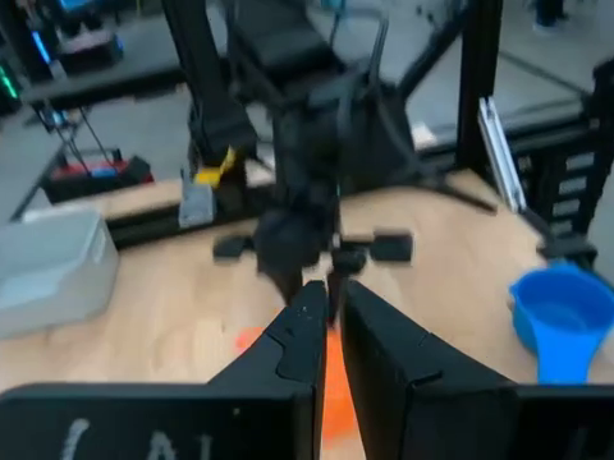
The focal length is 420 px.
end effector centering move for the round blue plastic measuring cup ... right: 249mm, then down: 147mm
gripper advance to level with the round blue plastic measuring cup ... 247mm
